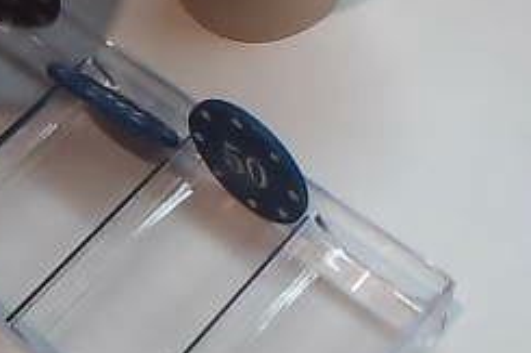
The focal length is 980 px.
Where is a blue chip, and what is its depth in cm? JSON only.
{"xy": [235, 144], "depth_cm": 24.2}
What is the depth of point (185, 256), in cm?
26.0
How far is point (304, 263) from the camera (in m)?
0.26
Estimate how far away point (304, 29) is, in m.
0.29
